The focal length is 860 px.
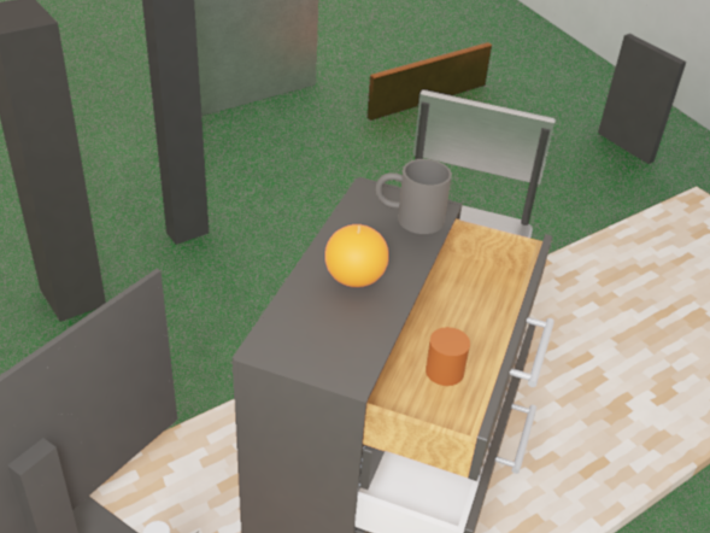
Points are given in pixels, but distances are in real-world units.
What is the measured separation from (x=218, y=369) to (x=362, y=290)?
5.970ft

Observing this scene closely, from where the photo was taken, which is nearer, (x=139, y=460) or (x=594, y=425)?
(x=139, y=460)

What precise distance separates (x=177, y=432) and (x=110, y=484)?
0.14 metres

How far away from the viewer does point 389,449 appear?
1.04m

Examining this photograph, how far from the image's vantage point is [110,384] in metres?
1.20

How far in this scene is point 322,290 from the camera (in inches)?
44.48

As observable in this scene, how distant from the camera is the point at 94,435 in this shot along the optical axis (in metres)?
1.22

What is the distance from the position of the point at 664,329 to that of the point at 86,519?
3.818ft

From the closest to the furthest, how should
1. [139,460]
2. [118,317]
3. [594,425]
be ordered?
[118,317]
[139,460]
[594,425]

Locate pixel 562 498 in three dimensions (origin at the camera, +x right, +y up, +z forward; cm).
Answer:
(34.6, -38.6, 142.8)

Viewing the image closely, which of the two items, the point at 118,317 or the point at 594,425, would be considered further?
the point at 594,425

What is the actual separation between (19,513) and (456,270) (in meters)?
0.70

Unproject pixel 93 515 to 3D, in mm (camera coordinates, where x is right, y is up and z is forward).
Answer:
(-406, -387, 1347)

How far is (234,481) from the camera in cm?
142.0

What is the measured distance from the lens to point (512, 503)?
1416 mm

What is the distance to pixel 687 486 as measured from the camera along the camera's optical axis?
2601mm

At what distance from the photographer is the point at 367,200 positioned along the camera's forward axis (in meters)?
1.29
